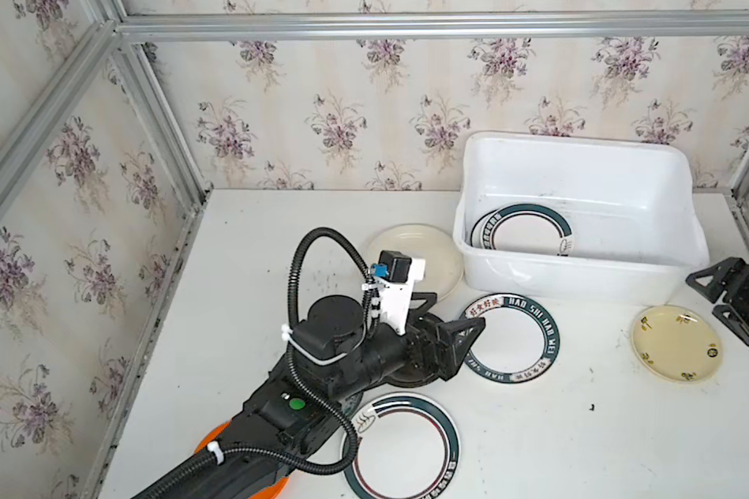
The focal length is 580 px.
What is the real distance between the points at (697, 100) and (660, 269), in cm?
40.4
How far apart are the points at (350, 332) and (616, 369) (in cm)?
56.9
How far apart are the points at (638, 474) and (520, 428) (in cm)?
18.5
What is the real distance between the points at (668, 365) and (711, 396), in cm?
8.0
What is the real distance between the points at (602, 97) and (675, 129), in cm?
18.1
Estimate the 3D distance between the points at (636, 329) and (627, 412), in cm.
15.7
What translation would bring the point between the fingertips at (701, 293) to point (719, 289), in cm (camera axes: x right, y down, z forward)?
-1.3, -1.2, -8.6
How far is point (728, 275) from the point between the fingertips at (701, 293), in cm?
9.6
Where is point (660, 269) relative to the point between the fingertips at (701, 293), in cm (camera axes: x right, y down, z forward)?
-1.7, -3.0, 11.8
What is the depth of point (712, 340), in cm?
99.8
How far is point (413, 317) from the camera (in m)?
0.767
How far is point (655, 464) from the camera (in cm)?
87.5
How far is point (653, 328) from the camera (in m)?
1.021
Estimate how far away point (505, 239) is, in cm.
114.3
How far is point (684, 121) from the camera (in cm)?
117.9
